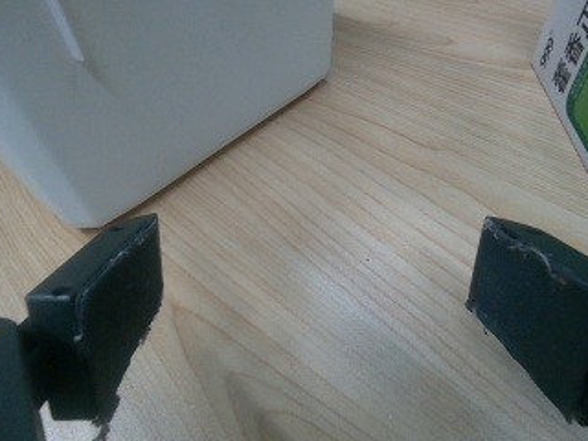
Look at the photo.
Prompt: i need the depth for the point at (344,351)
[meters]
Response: 0.124m

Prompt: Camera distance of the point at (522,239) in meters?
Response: 0.080m

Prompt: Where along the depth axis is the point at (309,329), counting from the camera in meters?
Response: 0.129m

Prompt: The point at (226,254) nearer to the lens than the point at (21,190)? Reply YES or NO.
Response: YES

